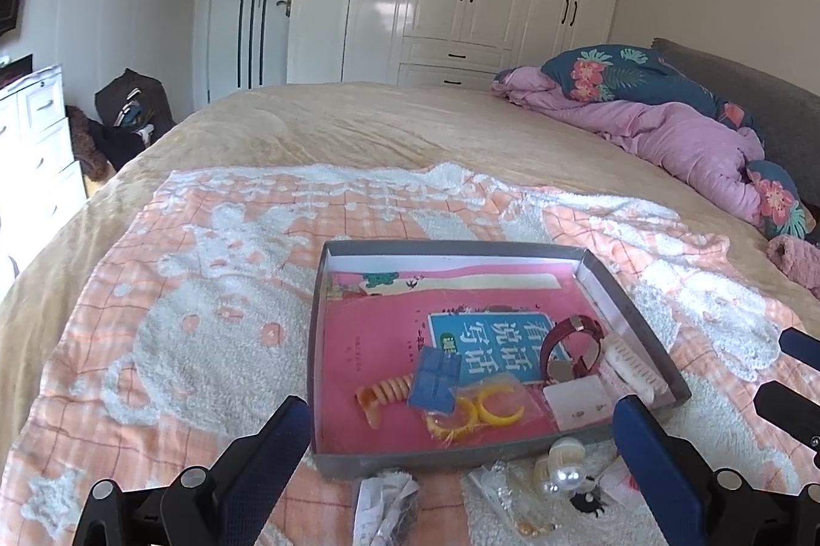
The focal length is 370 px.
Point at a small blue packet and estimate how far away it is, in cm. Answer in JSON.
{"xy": [438, 368], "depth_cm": 25.1}
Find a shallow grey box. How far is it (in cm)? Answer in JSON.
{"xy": [340, 256], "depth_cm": 36.2}
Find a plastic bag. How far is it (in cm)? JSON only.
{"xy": [384, 515], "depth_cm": 18.0}
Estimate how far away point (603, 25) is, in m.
2.182
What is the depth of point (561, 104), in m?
1.336
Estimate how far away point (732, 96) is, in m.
1.194
